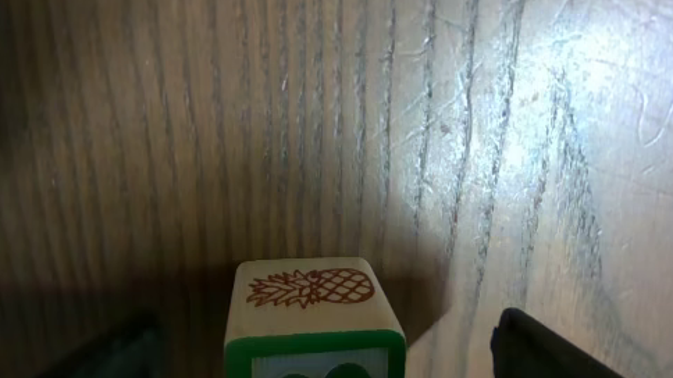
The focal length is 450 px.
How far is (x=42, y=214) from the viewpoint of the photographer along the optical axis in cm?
9.1

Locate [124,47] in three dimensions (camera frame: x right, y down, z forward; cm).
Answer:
(-4.1, -2.7, 8.5)

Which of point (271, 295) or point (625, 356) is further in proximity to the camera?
point (625, 356)

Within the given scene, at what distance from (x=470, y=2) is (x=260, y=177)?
0.187 feet

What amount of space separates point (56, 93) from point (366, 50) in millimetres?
62

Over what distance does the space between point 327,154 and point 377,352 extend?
0.133ft

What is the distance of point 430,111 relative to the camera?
9.8 centimetres

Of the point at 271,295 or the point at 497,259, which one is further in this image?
the point at 497,259

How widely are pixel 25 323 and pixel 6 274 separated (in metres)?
0.012

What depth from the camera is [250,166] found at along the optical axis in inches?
3.73

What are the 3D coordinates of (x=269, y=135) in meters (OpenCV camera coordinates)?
(-0.014, -0.011, 0.094)

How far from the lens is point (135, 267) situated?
9.6cm

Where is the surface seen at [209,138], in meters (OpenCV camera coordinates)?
(-0.026, -0.010, 0.092)

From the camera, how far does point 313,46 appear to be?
0.091 meters

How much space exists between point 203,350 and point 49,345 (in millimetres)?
33

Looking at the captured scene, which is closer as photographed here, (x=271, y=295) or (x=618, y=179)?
(x=271, y=295)

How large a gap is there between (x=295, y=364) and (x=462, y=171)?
55mm

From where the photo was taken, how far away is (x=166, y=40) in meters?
0.086

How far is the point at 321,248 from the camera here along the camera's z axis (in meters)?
0.102

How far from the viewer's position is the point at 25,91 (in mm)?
84

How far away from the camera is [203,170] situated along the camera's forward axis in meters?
0.093
